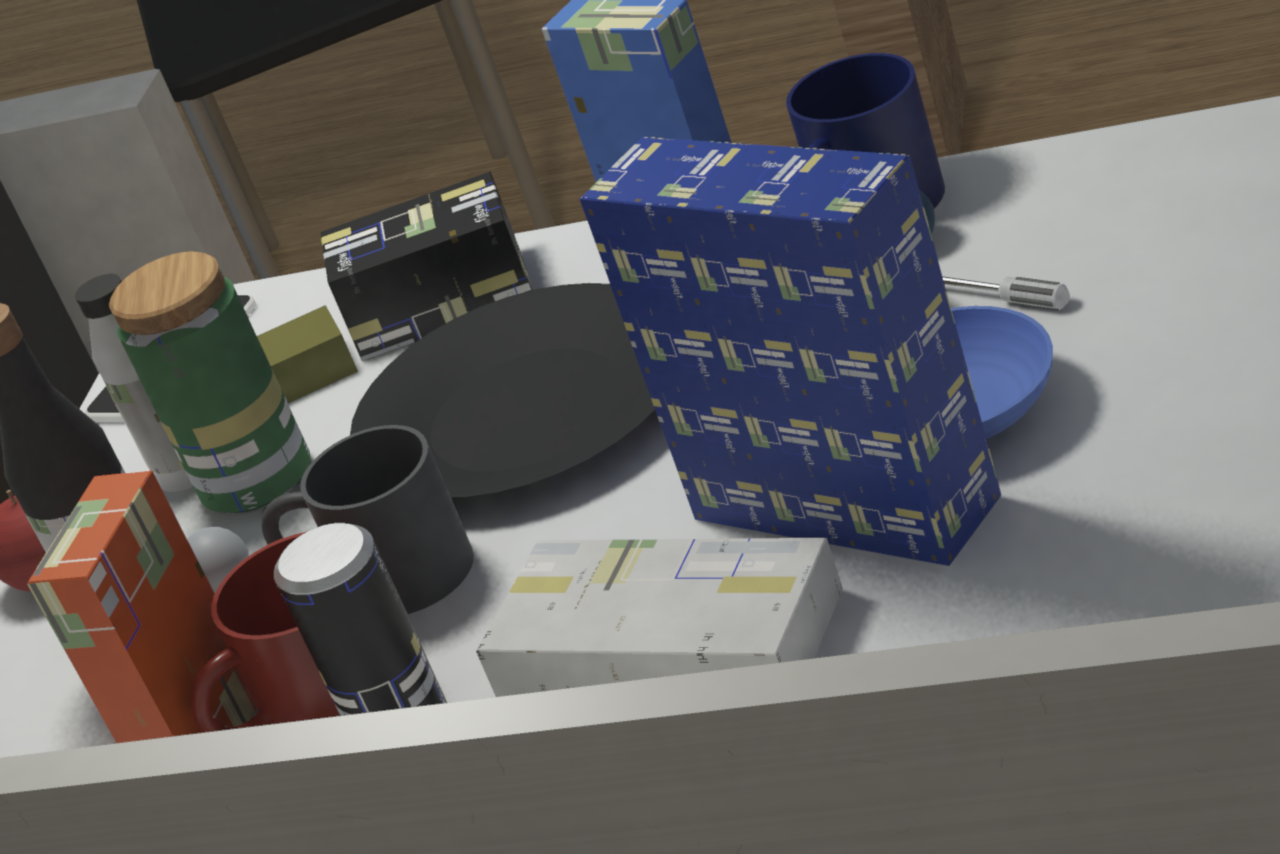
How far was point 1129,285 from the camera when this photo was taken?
4.792ft

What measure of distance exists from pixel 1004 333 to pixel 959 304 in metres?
0.080

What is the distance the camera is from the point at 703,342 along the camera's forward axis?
1298 millimetres

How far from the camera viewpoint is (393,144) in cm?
397.0

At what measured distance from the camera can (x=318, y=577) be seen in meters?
1.222

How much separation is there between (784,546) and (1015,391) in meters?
0.191

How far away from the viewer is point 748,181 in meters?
1.243

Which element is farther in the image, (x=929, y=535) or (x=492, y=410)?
(x=492, y=410)

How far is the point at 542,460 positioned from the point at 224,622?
0.793ft

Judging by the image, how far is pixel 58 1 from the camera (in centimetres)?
495.6

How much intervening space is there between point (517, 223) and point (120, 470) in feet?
7.408

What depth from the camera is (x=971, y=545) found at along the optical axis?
1309mm

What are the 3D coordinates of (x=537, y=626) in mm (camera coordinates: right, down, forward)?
(-54, 105, 1302)

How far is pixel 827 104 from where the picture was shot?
162.1 centimetres

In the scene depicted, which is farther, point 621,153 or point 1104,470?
point 621,153

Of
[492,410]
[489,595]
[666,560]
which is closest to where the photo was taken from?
[666,560]

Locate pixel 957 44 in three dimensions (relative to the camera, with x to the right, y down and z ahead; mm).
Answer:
(471, -567, 3677)
